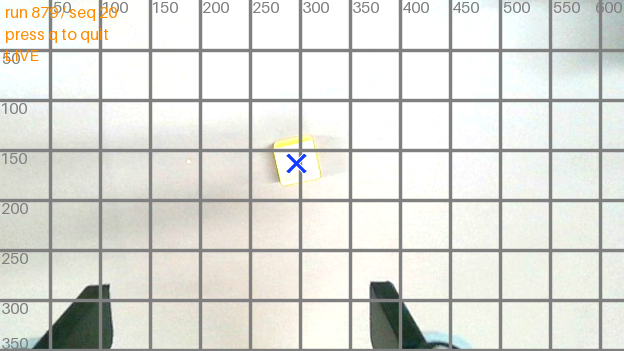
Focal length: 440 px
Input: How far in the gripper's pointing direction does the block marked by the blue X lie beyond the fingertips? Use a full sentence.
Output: The forward offset of the block marked by the blue X from the gripper's fingertips along the approach axis is 39.4 centimetres.
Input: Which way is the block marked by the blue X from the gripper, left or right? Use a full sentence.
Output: To grasp the block marked by the blue X, the jaws have to slide right.
